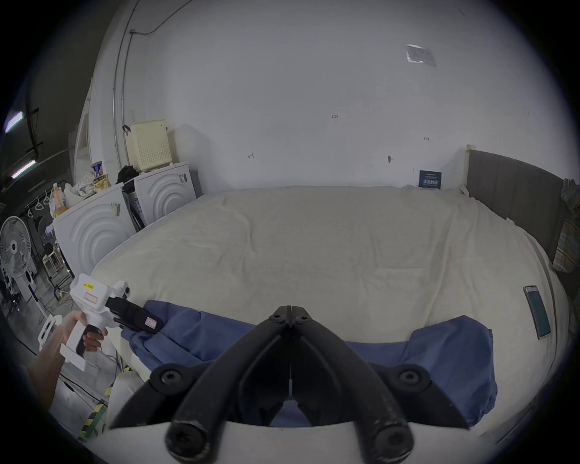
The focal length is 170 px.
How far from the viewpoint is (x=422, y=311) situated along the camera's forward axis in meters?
0.221

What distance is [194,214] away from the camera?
857mm

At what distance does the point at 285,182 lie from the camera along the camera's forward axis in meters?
1.228

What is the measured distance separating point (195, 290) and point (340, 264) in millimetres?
341

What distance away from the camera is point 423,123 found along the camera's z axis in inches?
28.44

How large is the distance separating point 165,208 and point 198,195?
0.509 m

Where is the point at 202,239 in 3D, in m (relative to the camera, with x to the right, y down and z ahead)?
(-0.314, 0.025, 0.570)

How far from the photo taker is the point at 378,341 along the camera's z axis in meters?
0.202

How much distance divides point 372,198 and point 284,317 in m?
0.782

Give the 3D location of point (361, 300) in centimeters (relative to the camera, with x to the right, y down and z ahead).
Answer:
(13.0, 12.4, 27.9)

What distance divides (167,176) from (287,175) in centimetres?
95.1

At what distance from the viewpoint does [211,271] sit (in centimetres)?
40.4

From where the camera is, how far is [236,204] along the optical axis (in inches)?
35.12

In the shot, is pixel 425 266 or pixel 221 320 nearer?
pixel 221 320

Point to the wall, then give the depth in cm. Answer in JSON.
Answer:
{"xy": [282, 93], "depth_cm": 92.6}

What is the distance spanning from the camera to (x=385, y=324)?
225 mm

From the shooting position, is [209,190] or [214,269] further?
[209,190]

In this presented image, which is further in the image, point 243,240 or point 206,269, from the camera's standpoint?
point 243,240
